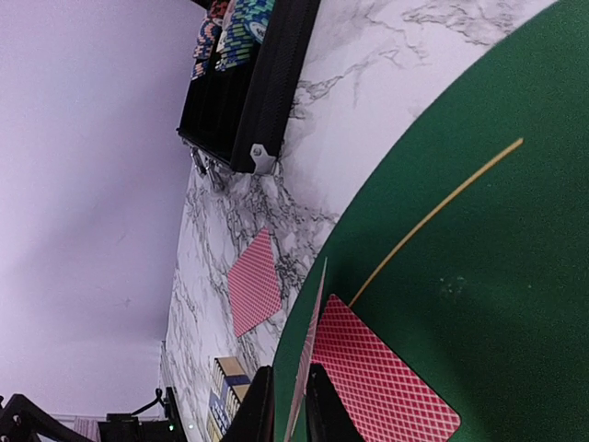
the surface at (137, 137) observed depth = 47 cm
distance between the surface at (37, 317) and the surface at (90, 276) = 16 cm
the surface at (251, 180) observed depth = 27 cm
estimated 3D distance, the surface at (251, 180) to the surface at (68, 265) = 45 cm
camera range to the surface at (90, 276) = 51 cm
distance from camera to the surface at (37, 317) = 48 cm
